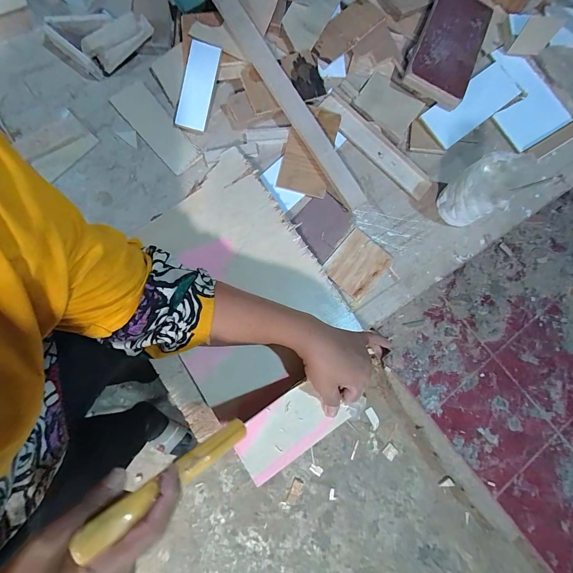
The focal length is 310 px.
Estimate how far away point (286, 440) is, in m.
0.38
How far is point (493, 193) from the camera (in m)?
0.38
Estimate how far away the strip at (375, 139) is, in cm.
45.9
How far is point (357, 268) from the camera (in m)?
0.43
